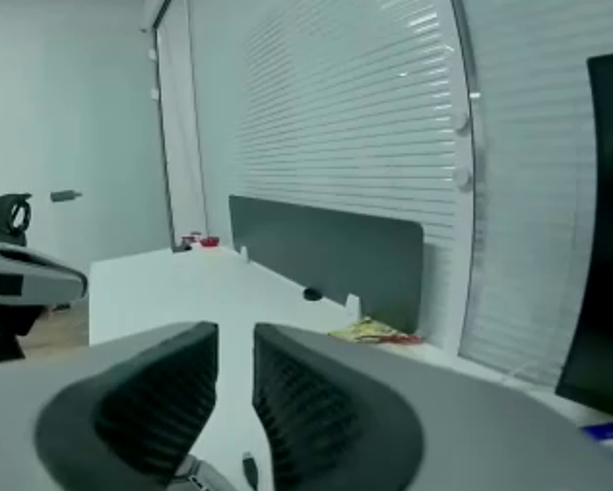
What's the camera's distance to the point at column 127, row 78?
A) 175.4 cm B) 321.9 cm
A) 175.4 cm
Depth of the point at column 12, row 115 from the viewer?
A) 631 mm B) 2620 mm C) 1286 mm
C) 1286 mm
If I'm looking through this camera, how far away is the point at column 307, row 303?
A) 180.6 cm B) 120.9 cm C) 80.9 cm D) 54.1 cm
C) 80.9 cm
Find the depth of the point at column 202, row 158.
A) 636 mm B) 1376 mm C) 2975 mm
B) 1376 mm
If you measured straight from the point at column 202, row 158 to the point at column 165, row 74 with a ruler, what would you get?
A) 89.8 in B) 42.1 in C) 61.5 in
B) 42.1 in
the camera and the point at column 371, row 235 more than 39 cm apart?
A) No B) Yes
B) Yes
